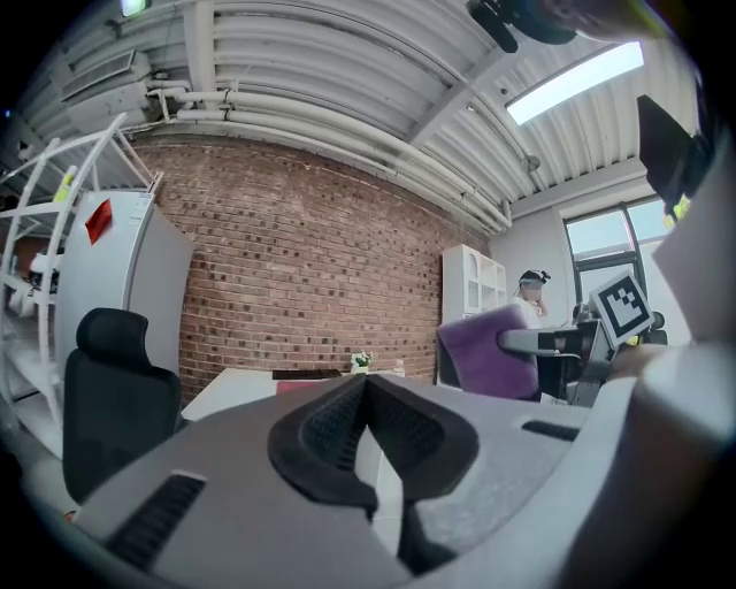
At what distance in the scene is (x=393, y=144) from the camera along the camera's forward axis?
113.0cm

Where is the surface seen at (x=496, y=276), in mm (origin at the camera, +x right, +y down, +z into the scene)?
(1582, -187, 1804)

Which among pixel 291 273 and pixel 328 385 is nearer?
pixel 328 385

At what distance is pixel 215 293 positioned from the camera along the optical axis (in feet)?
2.958

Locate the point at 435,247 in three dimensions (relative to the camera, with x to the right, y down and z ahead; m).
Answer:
(0.767, -0.485, 1.793)

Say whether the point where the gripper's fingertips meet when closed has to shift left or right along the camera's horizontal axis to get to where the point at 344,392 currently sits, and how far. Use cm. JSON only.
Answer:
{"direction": "left", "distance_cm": 1.9}

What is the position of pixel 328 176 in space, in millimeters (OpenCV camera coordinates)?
(-314, -989, 1308)

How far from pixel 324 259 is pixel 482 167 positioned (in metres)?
2.082

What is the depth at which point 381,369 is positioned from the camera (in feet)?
4.491

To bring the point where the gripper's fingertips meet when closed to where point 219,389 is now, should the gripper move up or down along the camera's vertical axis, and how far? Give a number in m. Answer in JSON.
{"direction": "down", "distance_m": 0.409}

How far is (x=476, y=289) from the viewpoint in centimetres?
156.7

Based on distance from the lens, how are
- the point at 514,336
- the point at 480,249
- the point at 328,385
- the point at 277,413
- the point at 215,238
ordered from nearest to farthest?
1. the point at 277,413
2. the point at 328,385
3. the point at 514,336
4. the point at 215,238
5. the point at 480,249

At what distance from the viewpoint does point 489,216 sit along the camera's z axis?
1.933 metres

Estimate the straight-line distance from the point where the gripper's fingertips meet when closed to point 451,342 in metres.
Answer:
0.173

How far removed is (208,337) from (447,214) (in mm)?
2660

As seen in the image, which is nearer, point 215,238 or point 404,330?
point 215,238

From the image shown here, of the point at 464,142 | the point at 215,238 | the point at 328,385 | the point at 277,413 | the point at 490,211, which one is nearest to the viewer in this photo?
the point at 277,413

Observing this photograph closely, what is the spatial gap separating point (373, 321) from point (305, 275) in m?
0.631

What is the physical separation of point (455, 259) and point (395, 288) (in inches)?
27.68

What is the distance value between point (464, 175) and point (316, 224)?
72.40 inches

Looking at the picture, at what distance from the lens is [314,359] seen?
114.8 cm

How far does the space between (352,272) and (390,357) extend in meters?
0.783

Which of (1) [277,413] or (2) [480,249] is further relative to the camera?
(2) [480,249]

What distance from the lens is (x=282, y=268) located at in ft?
3.631

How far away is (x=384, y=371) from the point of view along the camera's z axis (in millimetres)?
1336

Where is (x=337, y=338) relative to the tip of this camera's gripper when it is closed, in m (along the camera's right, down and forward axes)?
(-0.210, 0.289, 1.127)

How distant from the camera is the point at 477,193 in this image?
61.30 inches
